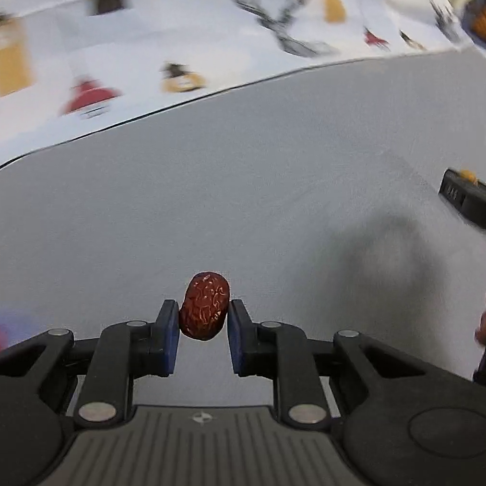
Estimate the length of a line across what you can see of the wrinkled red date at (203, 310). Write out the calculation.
Physical size ≈ 2.7 cm
Endpoints: (195, 339), (215, 272)
Size in the image = √((215 - 195)² + (339 - 272)²) = 70 px
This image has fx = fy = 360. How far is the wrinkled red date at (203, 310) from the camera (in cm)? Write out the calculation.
Distance = focal length · physical size / size in the image = 360 · 2.7 / 70 = 13.9 cm
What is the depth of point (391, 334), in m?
0.267
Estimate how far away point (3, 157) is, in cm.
39.2
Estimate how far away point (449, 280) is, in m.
0.300
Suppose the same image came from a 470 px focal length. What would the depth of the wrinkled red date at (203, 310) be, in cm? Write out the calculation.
Distance = focal length · physical size / size in the image = 470 · 2.7 / 70 = 18.1 cm
